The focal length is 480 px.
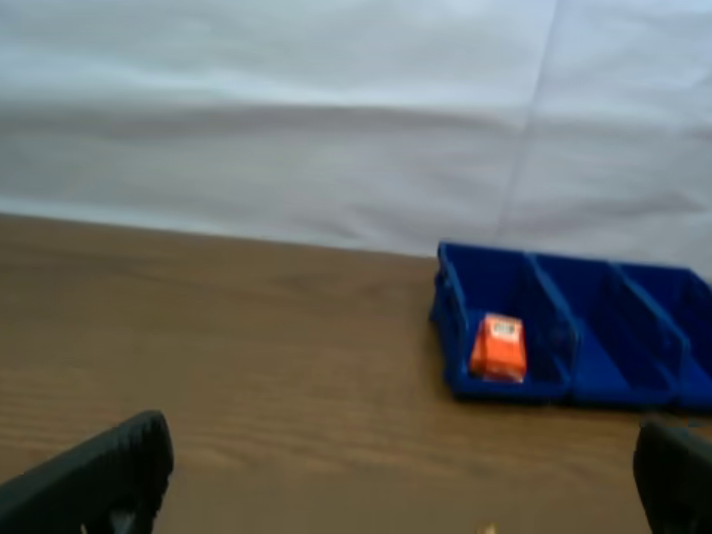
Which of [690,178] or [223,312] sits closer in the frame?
[223,312]

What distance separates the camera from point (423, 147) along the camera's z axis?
556mm

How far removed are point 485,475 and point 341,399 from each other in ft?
0.415

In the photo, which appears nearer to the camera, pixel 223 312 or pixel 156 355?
pixel 156 355

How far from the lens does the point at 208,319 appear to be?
1.558ft

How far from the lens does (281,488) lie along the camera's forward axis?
0.318 meters

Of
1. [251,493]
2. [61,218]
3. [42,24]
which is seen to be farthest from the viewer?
[61,218]

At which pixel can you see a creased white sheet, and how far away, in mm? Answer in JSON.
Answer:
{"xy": [373, 120], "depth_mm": 544}

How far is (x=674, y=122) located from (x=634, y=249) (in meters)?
0.167

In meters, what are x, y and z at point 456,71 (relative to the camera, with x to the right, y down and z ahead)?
(0.110, -0.213, 0.518)

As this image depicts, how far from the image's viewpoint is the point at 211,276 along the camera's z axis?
1.792 feet

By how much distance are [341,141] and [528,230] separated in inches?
10.29

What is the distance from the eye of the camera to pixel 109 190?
600 millimetres

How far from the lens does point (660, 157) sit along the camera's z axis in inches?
21.91

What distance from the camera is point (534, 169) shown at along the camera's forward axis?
0.566m

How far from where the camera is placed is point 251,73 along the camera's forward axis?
531mm

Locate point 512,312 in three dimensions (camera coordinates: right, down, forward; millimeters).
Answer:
(164, 47, 491)

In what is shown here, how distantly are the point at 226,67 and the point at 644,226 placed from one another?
545 millimetres
